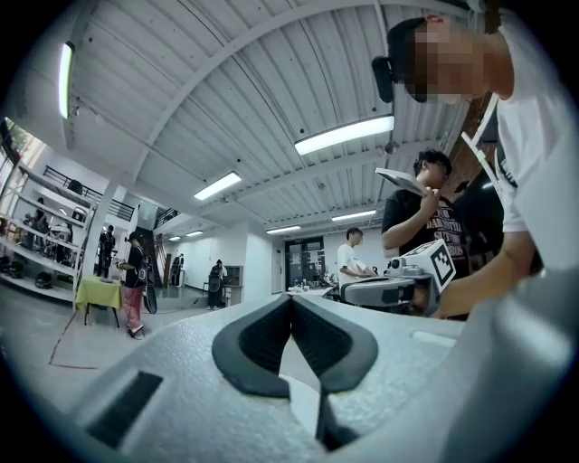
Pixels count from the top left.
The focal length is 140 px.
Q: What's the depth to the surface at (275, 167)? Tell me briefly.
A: 2.42 meters.
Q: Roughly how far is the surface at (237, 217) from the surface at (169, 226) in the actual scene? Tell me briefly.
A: approx 3.42 meters
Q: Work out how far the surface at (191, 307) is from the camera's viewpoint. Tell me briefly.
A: Estimated at 2.92 meters.
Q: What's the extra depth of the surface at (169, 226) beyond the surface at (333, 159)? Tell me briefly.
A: Around 2.51 meters, I think.
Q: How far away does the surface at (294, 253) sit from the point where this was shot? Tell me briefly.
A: 4.80 meters, roughly.
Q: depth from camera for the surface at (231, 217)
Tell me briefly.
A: Close to 4.33 meters.
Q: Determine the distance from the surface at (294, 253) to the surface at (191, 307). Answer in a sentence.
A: That's roughly 3.63 meters.
